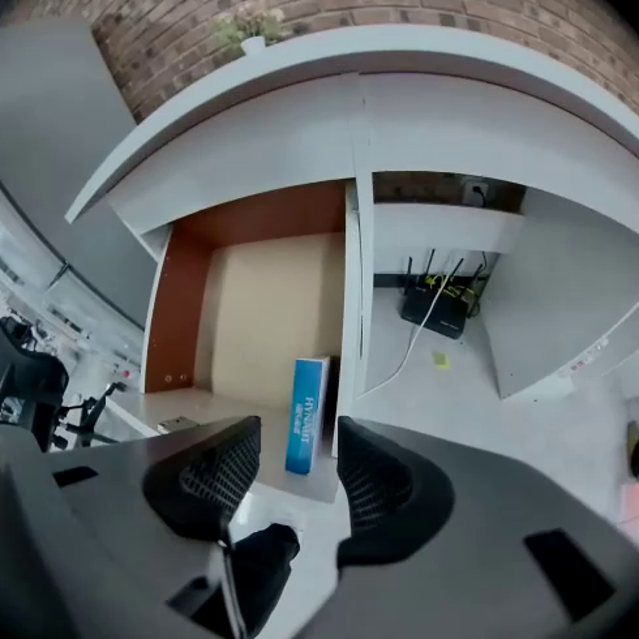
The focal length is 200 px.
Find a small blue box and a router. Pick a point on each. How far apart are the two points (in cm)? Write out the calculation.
Small blue box: at (305, 416), depth ≈ 14.5 cm
Router: at (444, 312), depth ≈ 74.3 cm
Difference across the image ≈ 63.8 cm
Depth difference = 74.3 - 14.5 = 59.8 cm
Total distance = √(difference across the image² + depth difference²) = √(63.8² + 59.8²) = 87.4 cm
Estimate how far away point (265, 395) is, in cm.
30.9
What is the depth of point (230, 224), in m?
0.31
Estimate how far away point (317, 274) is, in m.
0.31
